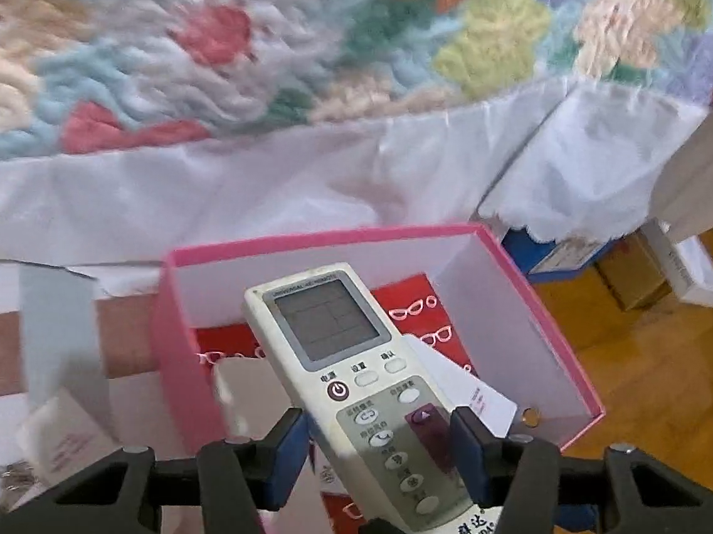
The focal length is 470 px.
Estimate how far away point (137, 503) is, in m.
0.071
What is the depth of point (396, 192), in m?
0.407
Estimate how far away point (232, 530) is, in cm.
6.6
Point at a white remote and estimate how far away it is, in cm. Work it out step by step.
Location: (340, 358)
Edges: (290, 276), (445, 522)
Apparent span = √((445 - 290)² + (522 - 276)²) = 291 px
Physical span ≈ 10.4 cm
Depth = focal length × physical span / apparent span = 470 × 10.4 / 291 = 16.8 cm
